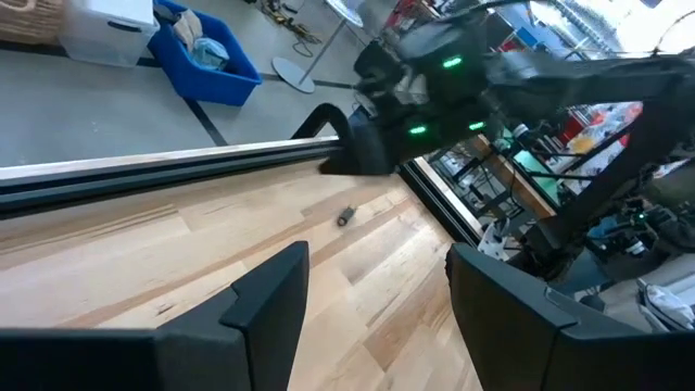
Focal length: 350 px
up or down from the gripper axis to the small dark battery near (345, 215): Down.
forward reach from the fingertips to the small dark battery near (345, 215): 37.1 cm.
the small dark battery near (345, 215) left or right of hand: Left.
